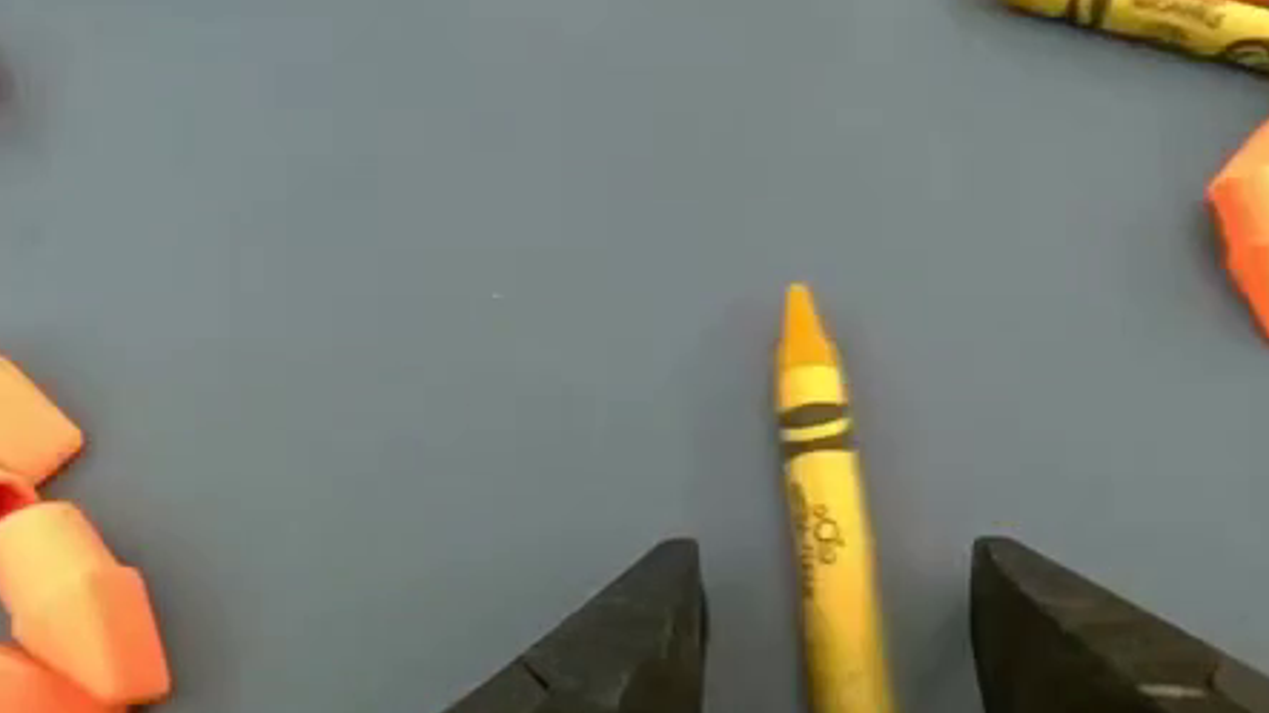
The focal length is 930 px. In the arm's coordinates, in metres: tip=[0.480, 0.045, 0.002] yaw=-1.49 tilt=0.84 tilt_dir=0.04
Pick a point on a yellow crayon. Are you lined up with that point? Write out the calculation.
Yellow crayon: at (823, 542)
Spot straight below the gripper: (833, 596)
Gap right in the image: about -0.002 m
Gap up in the image: about 0.005 m
Image right, in the arm's axes = (cos(yaw), sin(yaw)) = (cos(-1.49), sin(-1.49)) = (0.081, -0.997)
Image up, in the arm's axes = (-sin(yaw), cos(yaw)) = (0.997, 0.081)
Move = gap right * image right + gap up * image up = -0.002 * (0.081, -0.997) + 0.005 * (0.997, 0.081) = (0.005, 0.002) m
Target = tip + move = (0.480, 0.045) + (0.005, 0.002) = (0.485, 0.047) m
Length of the move = sqrt(0.005^2 + 0.002^2) = 0.005 m
Lined up (within 0.02 m)? 0.005 < 0.02, so yes
